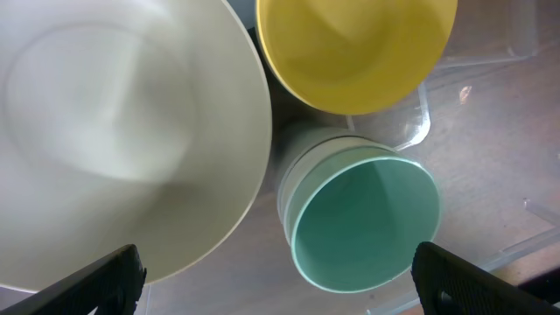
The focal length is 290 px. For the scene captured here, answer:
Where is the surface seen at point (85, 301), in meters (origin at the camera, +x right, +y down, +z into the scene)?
(-0.048, 0.035, 0.068)

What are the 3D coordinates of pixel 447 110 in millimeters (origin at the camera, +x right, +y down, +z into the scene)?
(160, -46, 271)

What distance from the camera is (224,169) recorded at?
0.200 metres

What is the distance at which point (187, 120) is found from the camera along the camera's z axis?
8.04 inches

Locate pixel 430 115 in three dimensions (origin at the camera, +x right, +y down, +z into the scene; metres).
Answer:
(0.142, -0.041, 0.269)

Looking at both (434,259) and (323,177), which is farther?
(323,177)

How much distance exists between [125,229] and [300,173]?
139 mm

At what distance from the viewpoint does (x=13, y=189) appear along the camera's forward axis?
18.0 centimetres

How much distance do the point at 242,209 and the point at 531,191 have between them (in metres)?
0.348

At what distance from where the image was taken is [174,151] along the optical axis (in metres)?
0.209

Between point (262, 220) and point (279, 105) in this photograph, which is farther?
point (262, 220)

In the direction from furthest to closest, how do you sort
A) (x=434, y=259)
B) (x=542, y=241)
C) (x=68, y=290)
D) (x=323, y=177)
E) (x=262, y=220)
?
(x=542, y=241), (x=262, y=220), (x=323, y=177), (x=434, y=259), (x=68, y=290)

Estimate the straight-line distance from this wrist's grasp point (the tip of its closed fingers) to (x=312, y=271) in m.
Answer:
0.065

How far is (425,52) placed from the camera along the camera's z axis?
0.188 meters

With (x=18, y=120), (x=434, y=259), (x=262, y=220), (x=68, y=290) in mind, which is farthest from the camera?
(x=262, y=220)

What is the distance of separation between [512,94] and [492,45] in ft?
0.192

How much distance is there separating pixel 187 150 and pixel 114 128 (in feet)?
0.167

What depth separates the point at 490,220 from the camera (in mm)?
330

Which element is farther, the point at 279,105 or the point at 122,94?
the point at 279,105

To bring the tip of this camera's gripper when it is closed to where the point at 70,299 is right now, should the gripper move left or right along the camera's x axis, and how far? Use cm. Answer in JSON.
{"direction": "left", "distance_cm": 4.7}

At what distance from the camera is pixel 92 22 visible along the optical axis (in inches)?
6.73

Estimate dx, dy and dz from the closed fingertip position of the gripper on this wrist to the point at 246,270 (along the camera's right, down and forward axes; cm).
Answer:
(-3.4, 8.0, 19.2)

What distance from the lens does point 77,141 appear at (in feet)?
0.629

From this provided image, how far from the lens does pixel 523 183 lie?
1.052 feet

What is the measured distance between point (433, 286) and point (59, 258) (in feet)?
0.689

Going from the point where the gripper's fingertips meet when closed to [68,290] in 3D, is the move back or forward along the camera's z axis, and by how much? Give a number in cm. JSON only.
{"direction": "back", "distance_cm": 3.1}

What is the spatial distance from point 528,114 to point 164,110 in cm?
35.0
